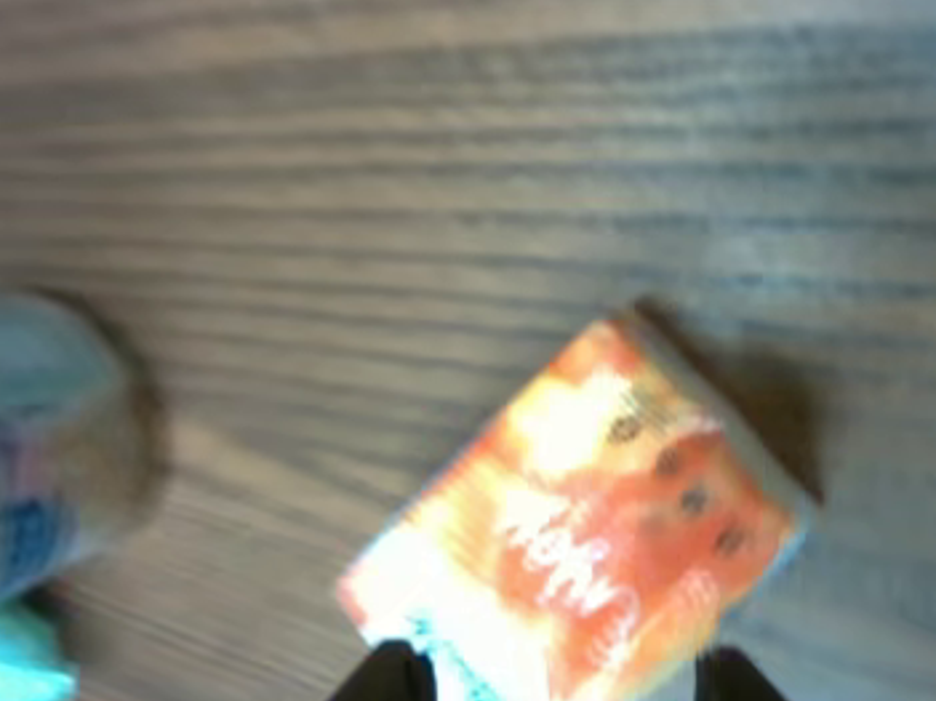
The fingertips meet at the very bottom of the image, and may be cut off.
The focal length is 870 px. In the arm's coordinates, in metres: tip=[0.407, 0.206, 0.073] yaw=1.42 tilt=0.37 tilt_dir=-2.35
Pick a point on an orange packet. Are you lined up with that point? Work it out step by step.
Orange packet: pixel (558, 571)
Where the gripper would land: (670, 532)
Offset right in the picture ≈ -0.018 m
Offset up in the picture ≈ -0.009 m
Picture right, in the arm's axes = (cos(yaw), sin(yaw)) = (cos(1.42), sin(1.42)) = (0.150, 0.989)
Picture up, in the arm's axes = (-sin(yaw), cos(yaw)) = (-0.989, 0.150)
Move = offset right × picture right + offset up × picture up = -0.018 × (0.150, 0.989) + (-0.009) × (-0.989, 0.150) = (0.006, -0.019) m
Target = tip + move = (0.407, 0.206) + (0.006, -0.019) = (0.413, 0.187) m
Distance to move = √(0.006² + (-0.019)²) = 0.01992 m
Lined up (within 0.02 m)? 0.01992 < 0.02, so yes
